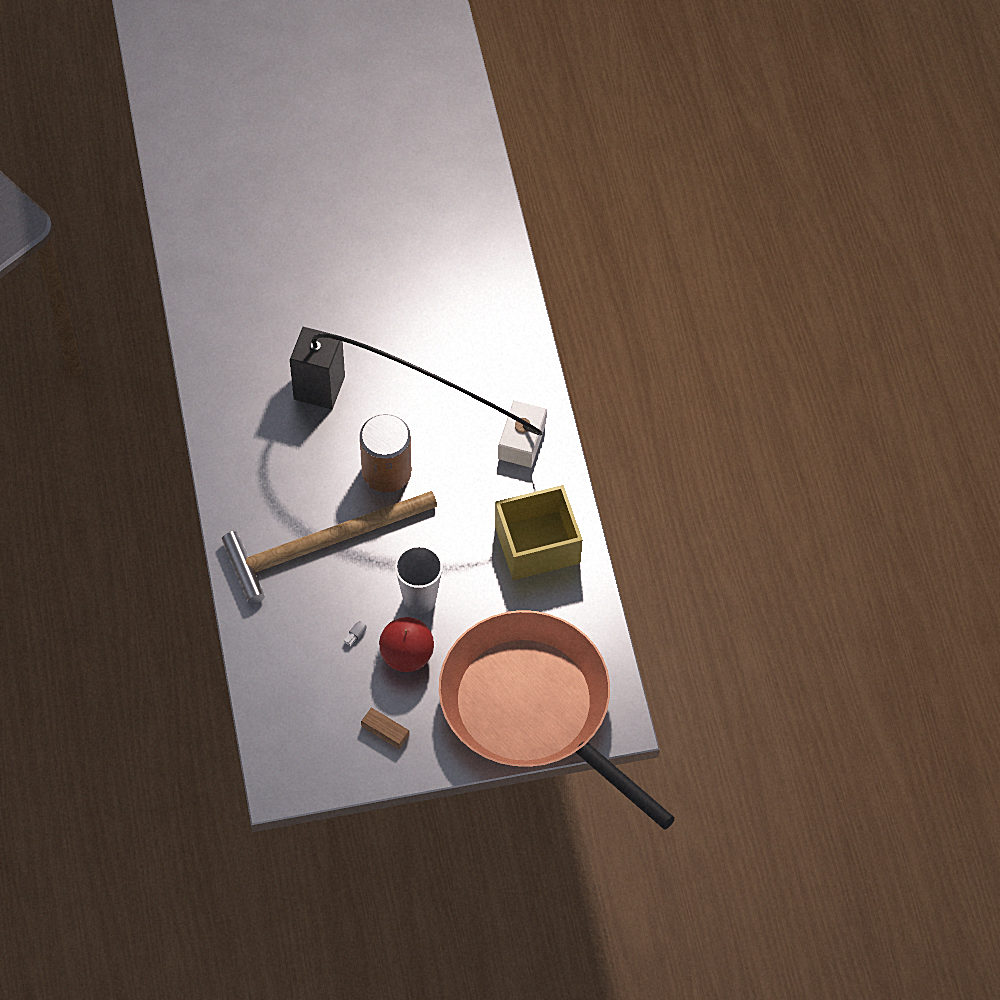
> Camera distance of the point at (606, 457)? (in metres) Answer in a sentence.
Along the camera's viewing axis, the point at (606, 457) is 4.66 m out.
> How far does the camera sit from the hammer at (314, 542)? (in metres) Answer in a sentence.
The depth at the hammer at (314, 542) is 3.67 m.
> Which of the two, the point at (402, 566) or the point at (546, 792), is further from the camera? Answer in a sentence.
As for the point at (402, 566) and the point at (546, 792), the farther away is the point at (546, 792).
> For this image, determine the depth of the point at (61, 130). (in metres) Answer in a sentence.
The range from the camera to the point at (61, 130) is 5.00 m.
